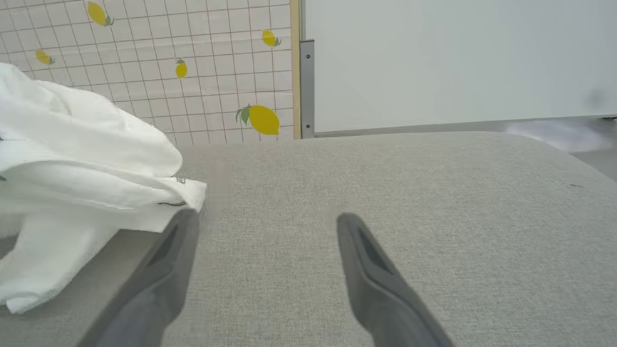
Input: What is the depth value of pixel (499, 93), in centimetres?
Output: ~118.9 centimetres.
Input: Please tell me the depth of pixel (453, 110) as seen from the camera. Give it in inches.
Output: ~47.3 inches.
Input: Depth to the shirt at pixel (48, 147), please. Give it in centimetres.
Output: ~20.3 centimetres.
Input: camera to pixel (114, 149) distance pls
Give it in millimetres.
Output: ~237 millimetres.
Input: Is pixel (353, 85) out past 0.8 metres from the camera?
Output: Yes.
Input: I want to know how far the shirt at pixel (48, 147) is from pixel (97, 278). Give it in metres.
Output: ~0.106 metres.
